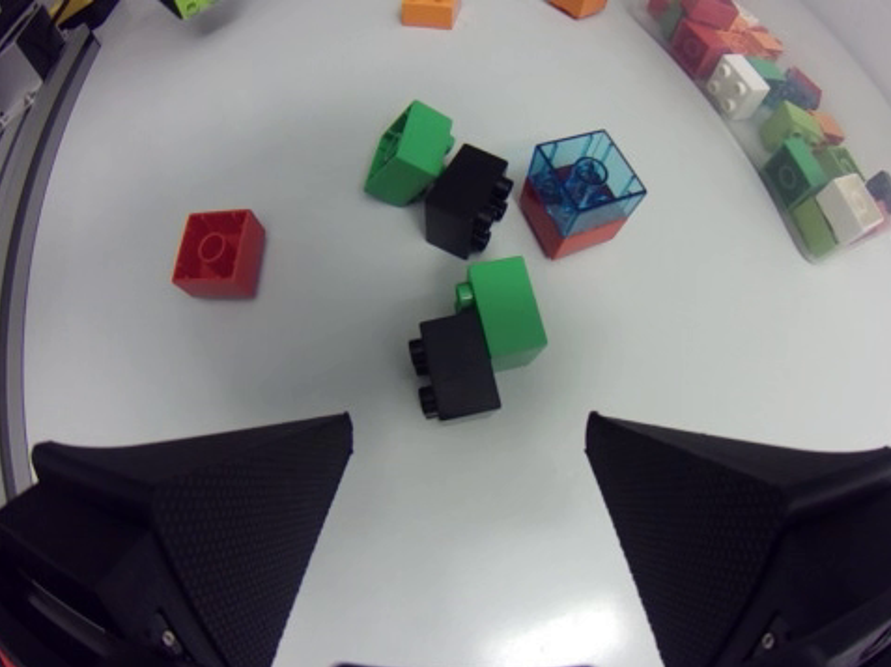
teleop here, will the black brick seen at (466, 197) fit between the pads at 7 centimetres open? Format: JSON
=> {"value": true}
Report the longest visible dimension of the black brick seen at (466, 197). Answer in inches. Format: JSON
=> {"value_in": 1.6}
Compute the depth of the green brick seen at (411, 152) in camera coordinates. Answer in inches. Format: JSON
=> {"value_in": 5.9}
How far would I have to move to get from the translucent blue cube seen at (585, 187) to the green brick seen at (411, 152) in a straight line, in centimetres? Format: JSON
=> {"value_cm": 6.5}
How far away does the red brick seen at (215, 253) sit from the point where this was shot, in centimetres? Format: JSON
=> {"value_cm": 15.2}
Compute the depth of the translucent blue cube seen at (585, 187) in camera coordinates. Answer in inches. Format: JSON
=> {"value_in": 5.7}
